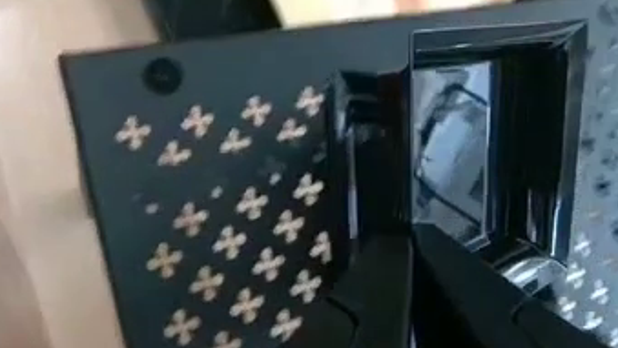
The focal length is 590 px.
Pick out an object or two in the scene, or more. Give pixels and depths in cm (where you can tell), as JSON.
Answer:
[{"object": "square plate", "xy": [489, 153]}, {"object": "rack", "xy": [221, 210], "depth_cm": 14.8}]

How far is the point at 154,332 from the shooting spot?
138 millimetres

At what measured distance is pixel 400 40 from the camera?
17.6 cm

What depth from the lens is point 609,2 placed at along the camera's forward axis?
0.21 metres

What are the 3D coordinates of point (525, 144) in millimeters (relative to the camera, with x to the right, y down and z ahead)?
(48, -6, 126)

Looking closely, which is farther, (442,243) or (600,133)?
(600,133)

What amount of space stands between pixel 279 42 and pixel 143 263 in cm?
6.8

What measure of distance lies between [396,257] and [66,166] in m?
0.22

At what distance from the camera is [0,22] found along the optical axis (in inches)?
10.78

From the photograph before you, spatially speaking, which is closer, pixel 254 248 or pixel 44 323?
pixel 254 248

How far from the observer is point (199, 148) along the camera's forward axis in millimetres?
150

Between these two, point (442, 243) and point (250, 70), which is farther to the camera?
point (250, 70)

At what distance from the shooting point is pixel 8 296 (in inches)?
9.96

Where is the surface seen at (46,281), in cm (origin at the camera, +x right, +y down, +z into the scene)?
(-10.9, 4.4, 25.8)

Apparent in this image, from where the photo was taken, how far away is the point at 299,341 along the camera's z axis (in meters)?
0.07

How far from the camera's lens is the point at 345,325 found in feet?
0.22

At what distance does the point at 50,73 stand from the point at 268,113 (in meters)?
0.16
